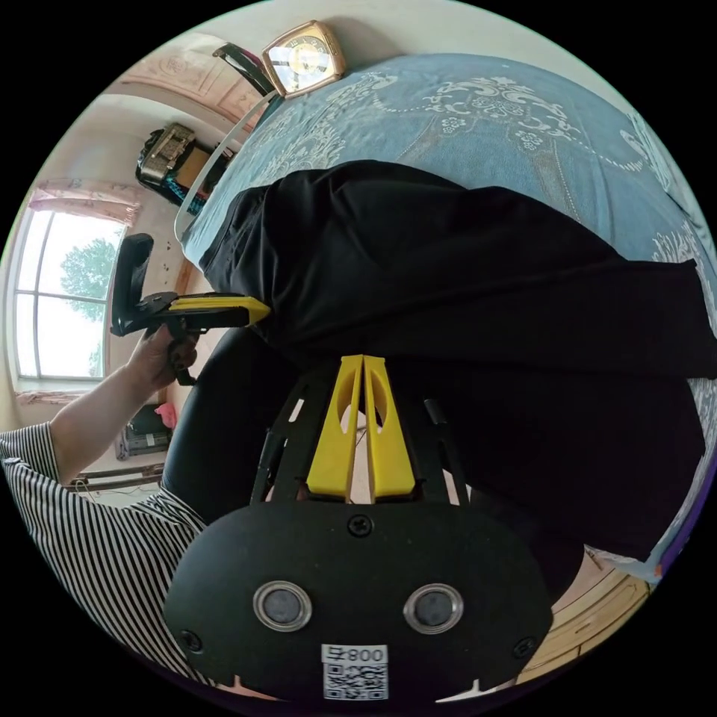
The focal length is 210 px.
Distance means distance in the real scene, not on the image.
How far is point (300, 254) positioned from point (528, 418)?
32.8cm

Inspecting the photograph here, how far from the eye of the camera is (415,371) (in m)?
0.20

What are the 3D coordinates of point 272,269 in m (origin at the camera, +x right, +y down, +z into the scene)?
(-0.134, -0.142, 0.277)

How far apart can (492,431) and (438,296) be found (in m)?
0.14

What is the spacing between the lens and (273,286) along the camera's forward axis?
0.28 meters

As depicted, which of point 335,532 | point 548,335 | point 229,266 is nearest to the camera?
point 335,532

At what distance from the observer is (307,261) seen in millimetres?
254

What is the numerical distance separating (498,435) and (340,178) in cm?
34.8

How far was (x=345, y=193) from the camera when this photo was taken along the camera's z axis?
8.21 inches

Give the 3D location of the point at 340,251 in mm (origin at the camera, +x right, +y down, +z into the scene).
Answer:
(-27, -137, 229)

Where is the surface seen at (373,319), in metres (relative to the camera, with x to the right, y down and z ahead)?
(0.012, -0.049, 0.219)

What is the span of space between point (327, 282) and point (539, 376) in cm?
24.8

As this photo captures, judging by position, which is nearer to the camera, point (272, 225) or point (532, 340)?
point (532, 340)

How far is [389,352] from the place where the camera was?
0.702 feet

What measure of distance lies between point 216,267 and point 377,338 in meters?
0.50

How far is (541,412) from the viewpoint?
0.15 m

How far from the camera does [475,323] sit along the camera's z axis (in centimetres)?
17.5

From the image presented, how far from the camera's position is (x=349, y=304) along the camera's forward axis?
0.756ft

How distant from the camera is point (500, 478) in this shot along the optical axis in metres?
0.17

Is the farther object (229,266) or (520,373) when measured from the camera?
(229,266)

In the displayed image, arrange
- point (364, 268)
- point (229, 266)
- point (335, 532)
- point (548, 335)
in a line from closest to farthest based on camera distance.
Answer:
point (335, 532), point (548, 335), point (364, 268), point (229, 266)

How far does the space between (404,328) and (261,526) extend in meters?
0.19

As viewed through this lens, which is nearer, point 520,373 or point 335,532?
point 335,532
